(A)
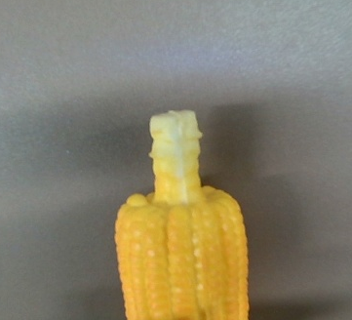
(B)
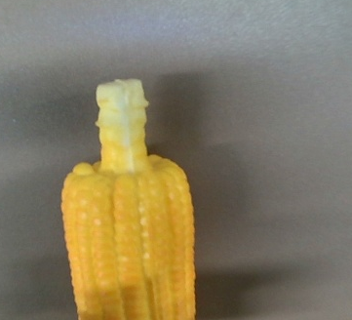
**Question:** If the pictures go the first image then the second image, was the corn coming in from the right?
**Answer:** yes

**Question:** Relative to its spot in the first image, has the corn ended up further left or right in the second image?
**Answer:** left

